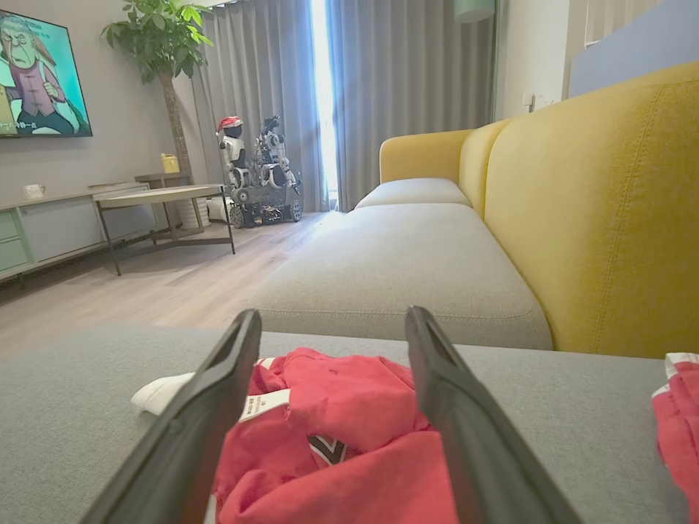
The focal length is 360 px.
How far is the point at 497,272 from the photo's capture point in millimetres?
727

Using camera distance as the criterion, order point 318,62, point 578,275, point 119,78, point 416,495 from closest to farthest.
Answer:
point 416,495, point 578,275, point 119,78, point 318,62

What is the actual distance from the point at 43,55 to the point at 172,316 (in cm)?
210.0

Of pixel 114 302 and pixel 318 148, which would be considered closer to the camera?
pixel 114 302

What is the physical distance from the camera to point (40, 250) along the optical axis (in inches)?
76.17

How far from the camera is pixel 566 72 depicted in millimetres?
1569

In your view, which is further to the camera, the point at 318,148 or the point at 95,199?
the point at 318,148

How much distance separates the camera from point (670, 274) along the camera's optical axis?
1.496 ft

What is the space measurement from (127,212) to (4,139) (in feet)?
2.572

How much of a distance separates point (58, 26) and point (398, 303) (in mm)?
3112

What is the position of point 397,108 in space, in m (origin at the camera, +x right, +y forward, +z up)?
(0.444, 3.548, 1.453)

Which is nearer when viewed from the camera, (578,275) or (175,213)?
(578,275)

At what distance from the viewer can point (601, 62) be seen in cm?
126.6

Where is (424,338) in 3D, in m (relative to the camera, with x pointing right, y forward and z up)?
(0.019, 0.091, -0.020)

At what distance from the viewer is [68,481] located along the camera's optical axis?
0.242 m

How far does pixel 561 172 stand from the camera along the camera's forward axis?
0.629 meters

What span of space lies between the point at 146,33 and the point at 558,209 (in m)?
3.517

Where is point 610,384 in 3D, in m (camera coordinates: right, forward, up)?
(0.240, 0.330, -0.113)

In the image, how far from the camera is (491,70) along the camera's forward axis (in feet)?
10.860

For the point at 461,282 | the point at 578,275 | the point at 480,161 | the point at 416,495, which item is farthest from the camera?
the point at 480,161

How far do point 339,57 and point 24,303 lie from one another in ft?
10.574

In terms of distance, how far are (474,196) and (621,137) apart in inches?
50.81

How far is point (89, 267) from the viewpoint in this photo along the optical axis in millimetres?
2349
